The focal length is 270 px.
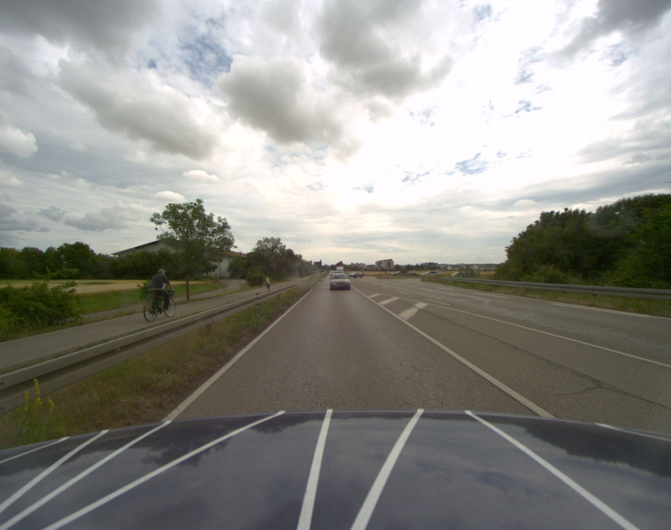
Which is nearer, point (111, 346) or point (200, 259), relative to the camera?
point (111, 346)

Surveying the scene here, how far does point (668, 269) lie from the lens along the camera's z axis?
13421 millimetres

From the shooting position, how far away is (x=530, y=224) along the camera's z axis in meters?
37.0

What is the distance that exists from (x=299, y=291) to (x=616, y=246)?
85.3ft

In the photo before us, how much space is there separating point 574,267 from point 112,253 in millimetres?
85539

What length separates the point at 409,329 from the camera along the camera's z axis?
753cm

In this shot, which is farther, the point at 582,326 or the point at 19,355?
the point at 582,326

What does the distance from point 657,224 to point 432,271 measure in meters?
52.3

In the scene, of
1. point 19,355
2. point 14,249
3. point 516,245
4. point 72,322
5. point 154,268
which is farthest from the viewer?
point 14,249

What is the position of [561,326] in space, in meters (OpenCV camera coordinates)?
(6.17, 1.69, 7.43)

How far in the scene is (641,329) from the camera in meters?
6.88

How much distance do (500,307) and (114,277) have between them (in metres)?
63.9

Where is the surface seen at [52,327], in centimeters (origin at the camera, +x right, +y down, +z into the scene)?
(-985, 218, 906)

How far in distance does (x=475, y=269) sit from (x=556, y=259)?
6.54 m

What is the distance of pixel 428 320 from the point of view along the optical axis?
28.4 feet

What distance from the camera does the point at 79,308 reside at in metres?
10.0

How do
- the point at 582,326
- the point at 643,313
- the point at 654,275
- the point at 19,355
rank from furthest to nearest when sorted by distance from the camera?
the point at 654,275
the point at 643,313
the point at 582,326
the point at 19,355

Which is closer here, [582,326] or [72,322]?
[582,326]

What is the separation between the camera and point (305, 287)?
23.7m

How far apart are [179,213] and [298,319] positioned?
43.6 ft

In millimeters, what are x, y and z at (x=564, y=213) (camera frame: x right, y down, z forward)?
(28474, -6342, 34444)

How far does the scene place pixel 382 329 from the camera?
761 centimetres

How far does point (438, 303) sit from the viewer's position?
43.1 ft
